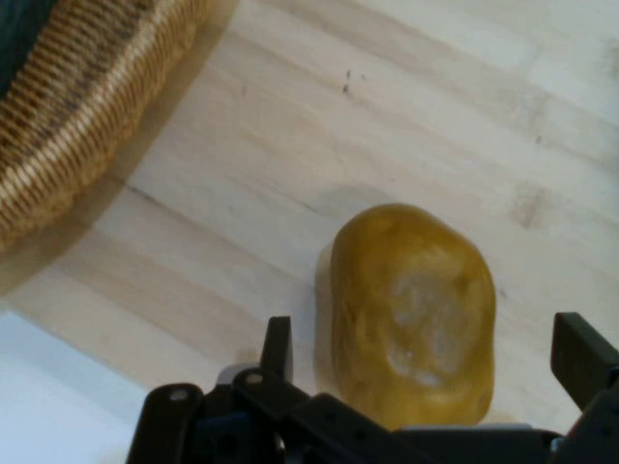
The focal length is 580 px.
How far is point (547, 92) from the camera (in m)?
0.288
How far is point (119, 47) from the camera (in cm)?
28.0
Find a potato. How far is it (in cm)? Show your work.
Pixel: (413, 313)
Edge pixels: (331, 317), (496, 315)
Span in pixels = sqrt((496 - 331)^2 + (317 - 315)^2) = 165 px
Physical span ≈ 5.9 cm
Depth = focal length * physical span / span in pixels = 580 * 5.9 / 165 = 20.7 cm
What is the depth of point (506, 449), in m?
0.102
